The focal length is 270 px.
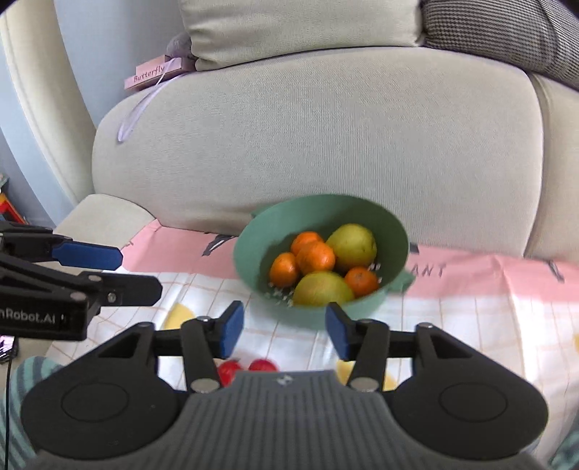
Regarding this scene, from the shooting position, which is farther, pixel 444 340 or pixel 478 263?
pixel 478 263

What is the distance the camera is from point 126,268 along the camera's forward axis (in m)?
0.459

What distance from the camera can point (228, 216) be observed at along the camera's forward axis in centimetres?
46.9

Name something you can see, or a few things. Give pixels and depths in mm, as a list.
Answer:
- bowl (261, 231): 356 mm
- cherry tomatoes (263, 365): 255 mm

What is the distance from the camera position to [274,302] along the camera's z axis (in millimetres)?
241

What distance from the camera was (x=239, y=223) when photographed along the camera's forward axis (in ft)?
1.537

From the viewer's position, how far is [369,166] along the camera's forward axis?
356 millimetres

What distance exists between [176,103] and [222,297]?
14.03 inches

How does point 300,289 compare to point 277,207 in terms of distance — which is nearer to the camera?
point 300,289

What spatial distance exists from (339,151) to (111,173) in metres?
0.521

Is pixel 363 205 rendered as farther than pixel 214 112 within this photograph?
No

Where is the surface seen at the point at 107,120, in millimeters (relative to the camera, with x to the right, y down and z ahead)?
(-442, -301, 505)

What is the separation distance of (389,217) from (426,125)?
14.4cm

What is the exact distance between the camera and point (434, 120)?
0.301m

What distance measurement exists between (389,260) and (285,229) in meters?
0.150

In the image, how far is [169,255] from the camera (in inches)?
17.97

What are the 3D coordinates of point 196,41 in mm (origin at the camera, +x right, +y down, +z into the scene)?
(-169, -373, 377)

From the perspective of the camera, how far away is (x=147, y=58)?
0.533 metres
